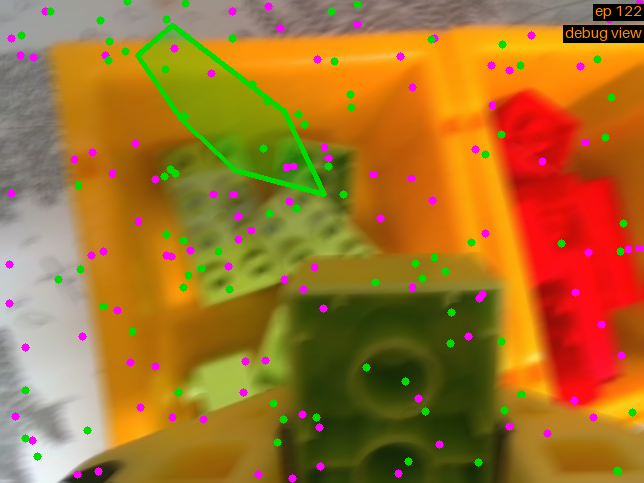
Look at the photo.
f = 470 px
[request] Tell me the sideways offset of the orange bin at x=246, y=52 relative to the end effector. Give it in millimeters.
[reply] 43 mm to the left.
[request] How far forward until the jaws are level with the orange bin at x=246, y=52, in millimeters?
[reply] 82 mm.
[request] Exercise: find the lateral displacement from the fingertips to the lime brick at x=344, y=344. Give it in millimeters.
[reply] 8 mm to the left.
